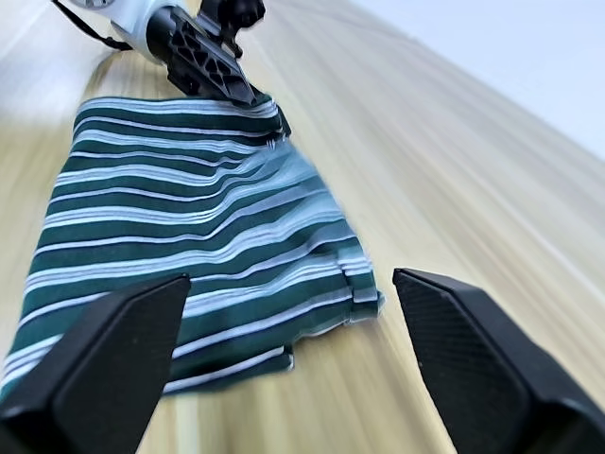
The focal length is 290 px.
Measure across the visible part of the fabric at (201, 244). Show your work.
Actual size: about 18.2 cm
Endpoints: (38, 246), (359, 244)
Apparent size = sqrt((359 - 38)^2 + (246 - 244)^2) = 321 px
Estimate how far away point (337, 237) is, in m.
0.178
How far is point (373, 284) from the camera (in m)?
0.163
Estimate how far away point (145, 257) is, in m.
0.166
